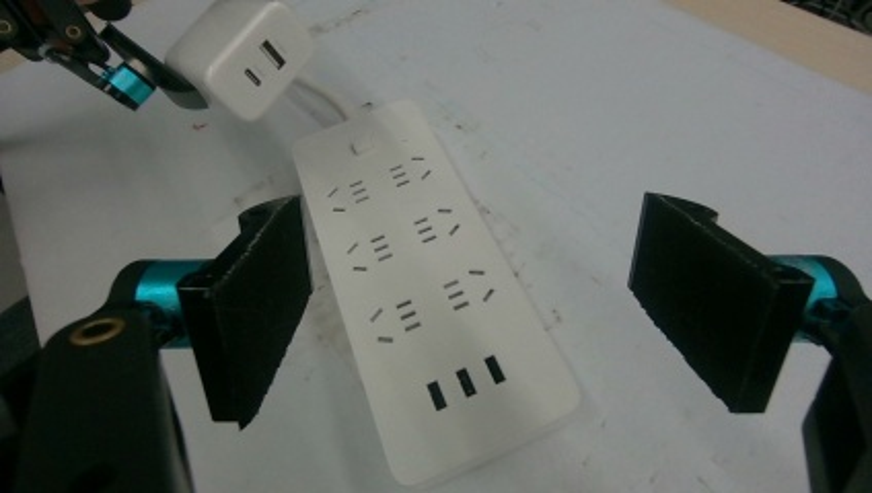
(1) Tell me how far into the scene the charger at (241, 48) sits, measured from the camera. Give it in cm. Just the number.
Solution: 17.9
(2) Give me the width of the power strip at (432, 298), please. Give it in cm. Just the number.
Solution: 8.6
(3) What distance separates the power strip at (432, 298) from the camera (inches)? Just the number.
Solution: 8.6
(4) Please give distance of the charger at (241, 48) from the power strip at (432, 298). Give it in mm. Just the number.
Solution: 137
